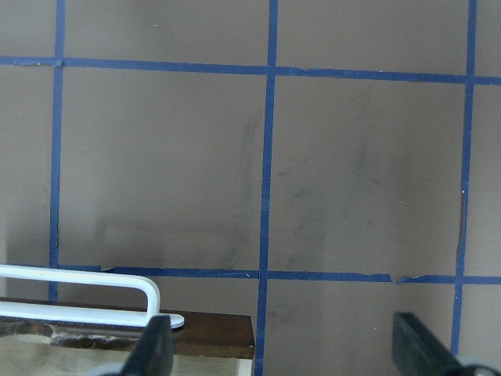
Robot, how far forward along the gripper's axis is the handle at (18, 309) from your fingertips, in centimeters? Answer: 10.1
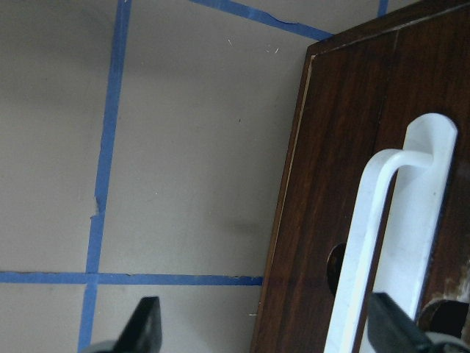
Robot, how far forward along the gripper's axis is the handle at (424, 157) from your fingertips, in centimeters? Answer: 1.8
